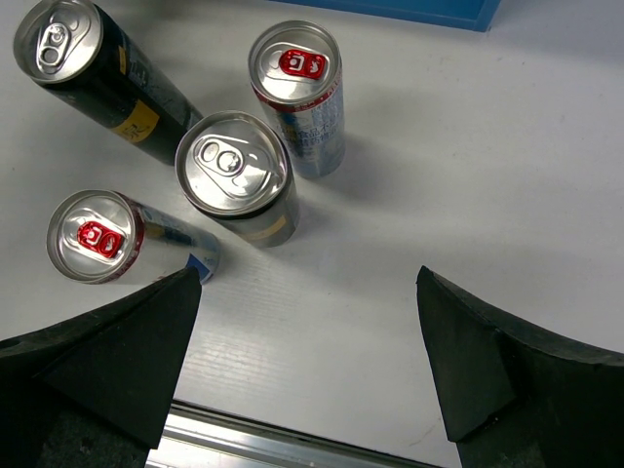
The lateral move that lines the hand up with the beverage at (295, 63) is 0.9 cm left.
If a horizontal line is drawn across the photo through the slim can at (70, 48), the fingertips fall below it.
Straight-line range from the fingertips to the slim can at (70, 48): 18.7 cm.
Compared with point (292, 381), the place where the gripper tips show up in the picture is higher.
